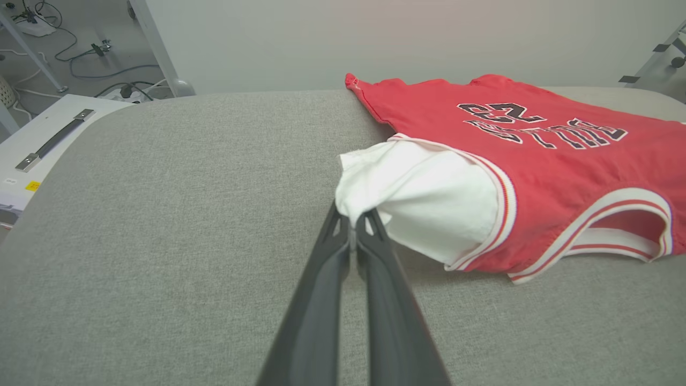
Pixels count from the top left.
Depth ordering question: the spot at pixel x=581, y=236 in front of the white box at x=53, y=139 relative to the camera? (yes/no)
Yes
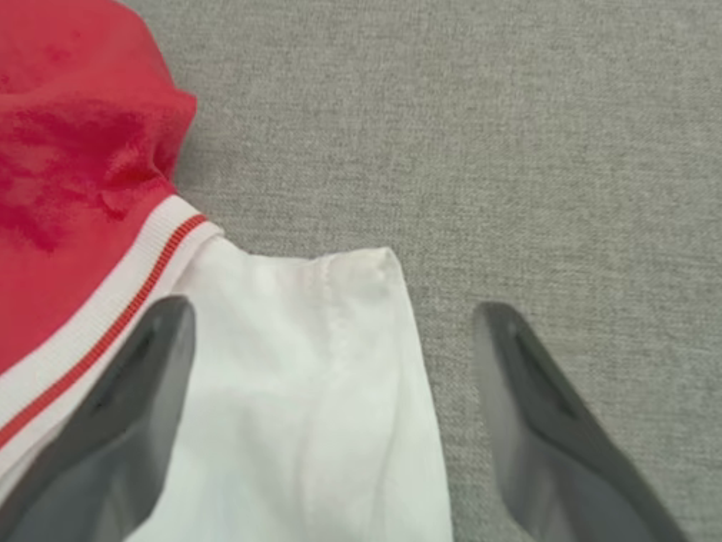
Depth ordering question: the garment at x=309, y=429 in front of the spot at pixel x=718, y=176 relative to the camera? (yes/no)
Yes
